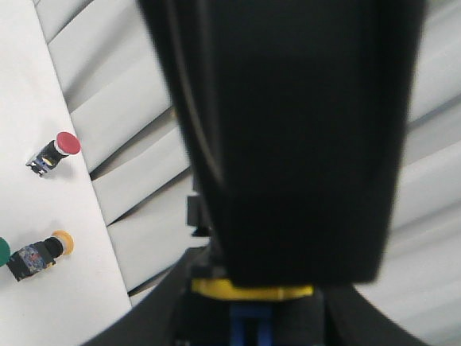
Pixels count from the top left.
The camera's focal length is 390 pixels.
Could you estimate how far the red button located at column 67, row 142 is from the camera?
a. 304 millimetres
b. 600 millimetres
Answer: b
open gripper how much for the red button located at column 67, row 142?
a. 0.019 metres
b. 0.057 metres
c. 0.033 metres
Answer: c
